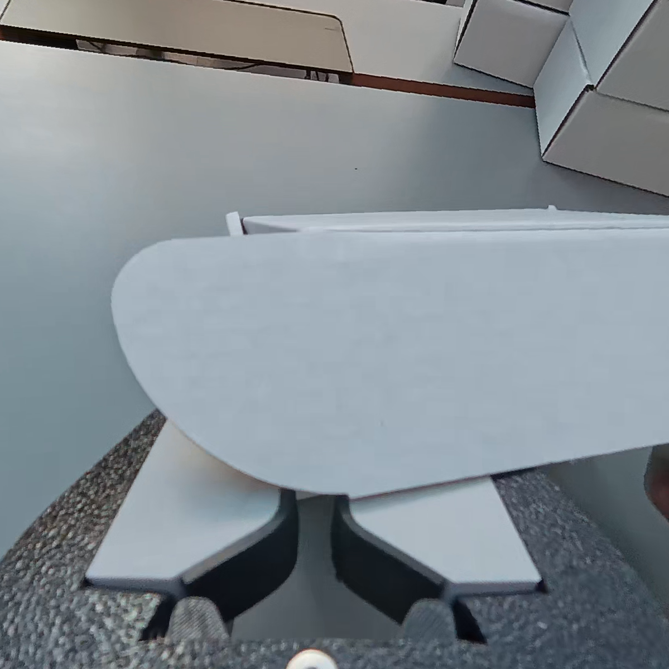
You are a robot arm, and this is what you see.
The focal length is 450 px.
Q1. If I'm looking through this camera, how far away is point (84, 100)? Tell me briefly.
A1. Roughly 29.3 cm.

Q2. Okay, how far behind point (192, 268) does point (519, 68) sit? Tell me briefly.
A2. Roughly 33.8 cm.

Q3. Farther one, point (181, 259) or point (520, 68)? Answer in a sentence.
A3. Point (520, 68) lies farther out.

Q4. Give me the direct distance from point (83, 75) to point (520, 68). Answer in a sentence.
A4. It's about 34.4 cm.

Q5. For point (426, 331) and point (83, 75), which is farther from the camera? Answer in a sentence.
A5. That's point (83, 75).

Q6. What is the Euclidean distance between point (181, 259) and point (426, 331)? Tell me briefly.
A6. About 4.4 cm.

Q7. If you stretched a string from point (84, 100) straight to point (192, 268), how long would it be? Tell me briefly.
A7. 29.0 cm or so.

